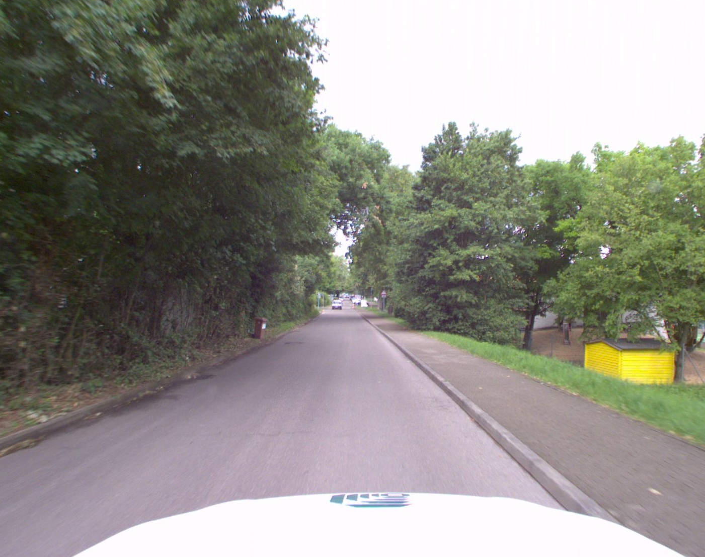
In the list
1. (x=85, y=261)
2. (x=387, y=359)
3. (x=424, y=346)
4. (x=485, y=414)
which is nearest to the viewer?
(x=485, y=414)

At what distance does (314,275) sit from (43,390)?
34.4 m

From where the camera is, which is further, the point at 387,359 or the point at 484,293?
the point at 484,293

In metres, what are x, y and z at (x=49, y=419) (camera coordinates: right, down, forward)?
(-3.90, 1.81, 6.30)

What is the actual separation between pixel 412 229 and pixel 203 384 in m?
19.4

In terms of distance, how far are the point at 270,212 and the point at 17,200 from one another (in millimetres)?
5690

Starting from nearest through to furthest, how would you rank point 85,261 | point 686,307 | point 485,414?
point 485,414 < point 85,261 < point 686,307

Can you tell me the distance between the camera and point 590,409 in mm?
6595

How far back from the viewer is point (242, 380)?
10522 millimetres

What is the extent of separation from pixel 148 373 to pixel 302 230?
846cm

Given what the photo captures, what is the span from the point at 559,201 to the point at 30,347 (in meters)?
31.4

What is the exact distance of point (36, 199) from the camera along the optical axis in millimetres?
6605

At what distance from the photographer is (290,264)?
24979 millimetres

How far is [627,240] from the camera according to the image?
1002 inches

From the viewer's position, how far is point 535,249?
31862 mm

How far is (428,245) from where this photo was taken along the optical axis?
28.2m

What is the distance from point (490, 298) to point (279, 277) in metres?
12.7

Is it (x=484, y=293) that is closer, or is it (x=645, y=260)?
(x=645, y=260)

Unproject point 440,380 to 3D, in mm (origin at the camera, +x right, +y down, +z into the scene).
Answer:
(1762, 2017, 9566)

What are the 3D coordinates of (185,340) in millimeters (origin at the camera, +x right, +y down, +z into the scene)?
(-4535, 1707, 13354)

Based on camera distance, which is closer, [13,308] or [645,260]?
[13,308]

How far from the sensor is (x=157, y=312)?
11359mm

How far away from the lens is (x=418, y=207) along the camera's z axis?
2771cm
